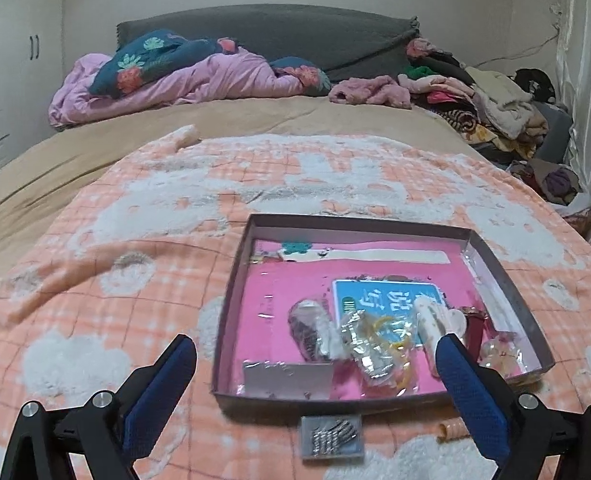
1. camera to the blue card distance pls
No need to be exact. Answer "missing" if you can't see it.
Approximately 29 centimetres
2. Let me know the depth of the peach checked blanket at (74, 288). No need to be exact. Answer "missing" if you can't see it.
Approximately 28 centimetres
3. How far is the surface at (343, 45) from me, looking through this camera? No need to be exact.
Approximately 165 centimetres
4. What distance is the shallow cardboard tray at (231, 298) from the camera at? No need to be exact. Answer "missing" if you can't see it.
Approximately 26 centimetres
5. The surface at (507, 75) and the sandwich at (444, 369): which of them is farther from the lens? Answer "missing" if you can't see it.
missing
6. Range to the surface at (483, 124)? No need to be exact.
Approximately 138 centimetres
